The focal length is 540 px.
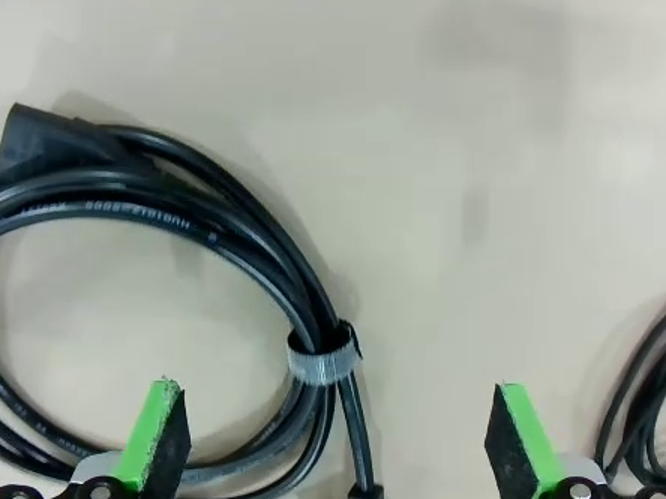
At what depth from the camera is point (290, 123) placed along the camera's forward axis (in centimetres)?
15.8

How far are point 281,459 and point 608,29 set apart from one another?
19.8 centimetres

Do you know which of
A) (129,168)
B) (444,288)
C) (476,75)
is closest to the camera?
(129,168)

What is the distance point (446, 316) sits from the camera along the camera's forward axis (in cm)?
18.8

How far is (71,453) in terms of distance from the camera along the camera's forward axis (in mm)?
187

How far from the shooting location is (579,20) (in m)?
0.155

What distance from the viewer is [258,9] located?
0.145 m

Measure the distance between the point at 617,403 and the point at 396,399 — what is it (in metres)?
0.104

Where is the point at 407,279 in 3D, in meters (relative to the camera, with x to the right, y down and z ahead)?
(0.025, 0.010, 0.181)

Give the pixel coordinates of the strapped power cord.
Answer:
(86,206)

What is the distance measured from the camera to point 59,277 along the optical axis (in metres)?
0.166

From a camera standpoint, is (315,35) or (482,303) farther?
(482,303)

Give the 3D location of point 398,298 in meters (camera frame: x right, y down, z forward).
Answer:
(0.022, 0.017, 0.183)

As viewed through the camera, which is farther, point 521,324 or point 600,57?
point 521,324

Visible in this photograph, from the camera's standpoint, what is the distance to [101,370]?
0.180 meters

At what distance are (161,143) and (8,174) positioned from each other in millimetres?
45

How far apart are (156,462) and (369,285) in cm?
9.4

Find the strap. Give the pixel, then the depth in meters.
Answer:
(321, 364), 0.164 meters

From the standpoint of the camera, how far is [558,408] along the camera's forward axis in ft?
0.694
